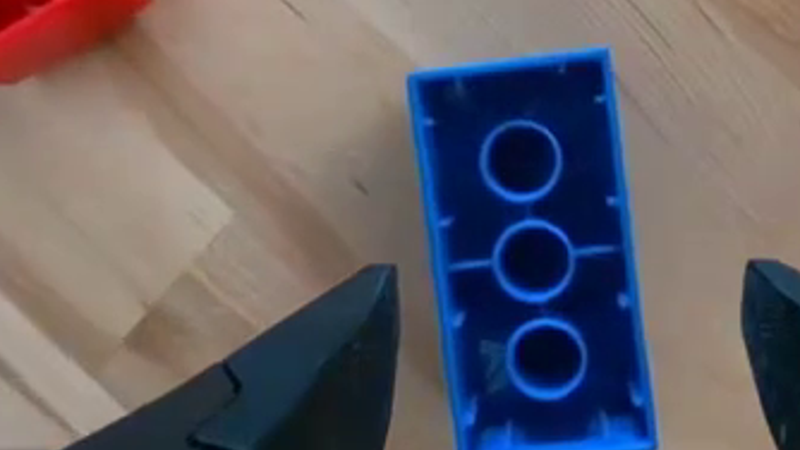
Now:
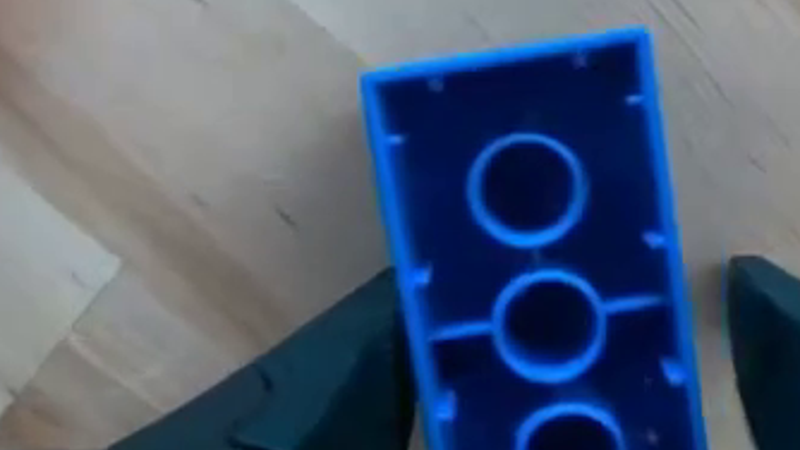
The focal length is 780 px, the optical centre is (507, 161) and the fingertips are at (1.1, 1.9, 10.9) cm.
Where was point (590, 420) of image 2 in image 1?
[562, 331]
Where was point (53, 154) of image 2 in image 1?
[190, 130]
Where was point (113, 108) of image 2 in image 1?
[235, 97]
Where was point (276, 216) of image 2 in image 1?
[351, 182]
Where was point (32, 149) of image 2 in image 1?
[174, 125]
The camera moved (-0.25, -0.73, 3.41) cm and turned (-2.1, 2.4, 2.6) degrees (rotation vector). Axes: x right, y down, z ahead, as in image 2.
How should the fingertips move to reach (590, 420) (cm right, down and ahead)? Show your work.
In image 1: (562, 331)
Lens distortion: small
With the camera's turn undone = (562, 331) rotated by (2.1, -2.4, -2.6) degrees = (536, 299)
Parallax in y = 299 - 420 = -121 px
Pixels from centre = 299 - 161 = 138 px
Depth = (focal length * move down - pixels from centre * move ahead) / parallax = (780 * (-0.73) - 138 * 3.41) / (-121) = (-569.4 - 470.58) / (-121) = -1039.98 / (-121) = 8.6 cm
Right of the camera = (x - centre x) * depth / focal length = (590 - 507) * 8.6 / 780 = 0.9 cm
Down from the camera = (y - centre y) * depth / focal length = (420 - 161) * 8.6 / 780 = 2.9 cm
Offset = (right, down, depth) - fingertips = (0.9, 2.9, 8.6) - (1.1, 1.9, 10.9) = (-0.2, 1.0, -2.3) cm
Between the fingers? maybe
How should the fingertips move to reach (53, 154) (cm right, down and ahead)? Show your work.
In image 1: (190, 130)
Lens distortion: small
With the camera's turn undone = (190, 130) rotated by (2.1, -2.4, -2.6) degrees = (149, 116)
Parallax in x = 149 - 53 = 96 px
Pixels from centre = 149 - 507 = -358 px
Depth = (focal length * move right - pixels from centre * move ahead) / parallax = (780 * (-0.25) - (-358) * 3.41) / 96 = (-195 - (-1220.78)) / 96 = 1025.78 / 96 = 10.7 cm
Right of the camera = (x - centre x) * depth / focal length = (53 - 507) * 10.7 / 780 = -6.2 cm
Down from the camera = (y - centre y) * depth / focal length = (154 - 161) * 10.7 / 780 = -0.1 cm
Offset = (right, down, depth) - fingertips = (-6.2, -0.1, 10.7) - (1.1, 1.9, 10.9) = (-7.3, -2.0, -0.2) cm
Between the fingers? no
